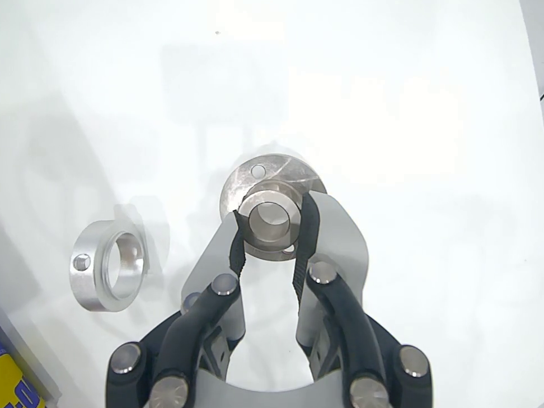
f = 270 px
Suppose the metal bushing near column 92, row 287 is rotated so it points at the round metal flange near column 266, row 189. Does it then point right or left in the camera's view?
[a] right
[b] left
[a] right
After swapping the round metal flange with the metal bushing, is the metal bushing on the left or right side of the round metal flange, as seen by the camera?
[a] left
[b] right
[b] right
